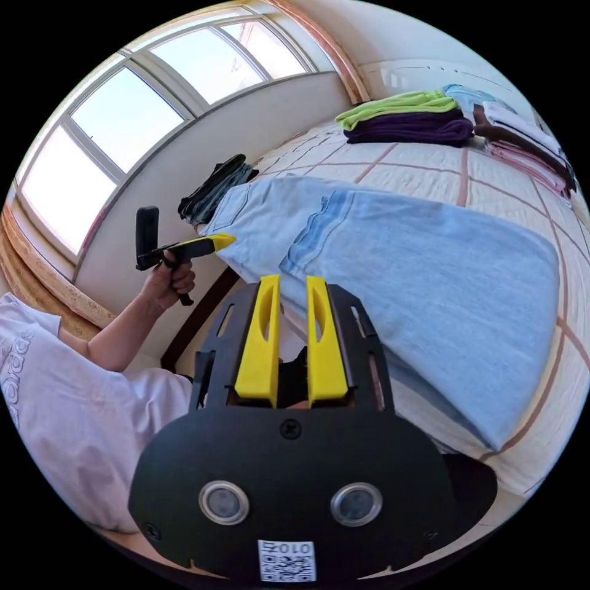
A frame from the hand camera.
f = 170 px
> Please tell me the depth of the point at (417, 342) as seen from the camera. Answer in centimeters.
9.6 cm
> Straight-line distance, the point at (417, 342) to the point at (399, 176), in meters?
0.250 m
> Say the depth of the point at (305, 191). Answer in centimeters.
23.8 cm
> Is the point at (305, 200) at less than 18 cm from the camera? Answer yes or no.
No
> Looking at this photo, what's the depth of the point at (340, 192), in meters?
0.187 m
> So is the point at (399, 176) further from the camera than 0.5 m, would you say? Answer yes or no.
No
